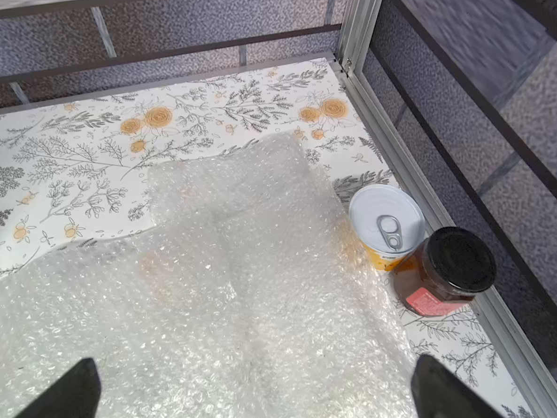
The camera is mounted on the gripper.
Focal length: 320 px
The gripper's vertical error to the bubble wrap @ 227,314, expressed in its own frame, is 148 mm down.
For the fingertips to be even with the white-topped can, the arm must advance 221 mm.
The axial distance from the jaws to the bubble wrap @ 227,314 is 165 mm.
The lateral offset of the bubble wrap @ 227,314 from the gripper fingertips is 26 mm to the left.
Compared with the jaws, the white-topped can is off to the right.
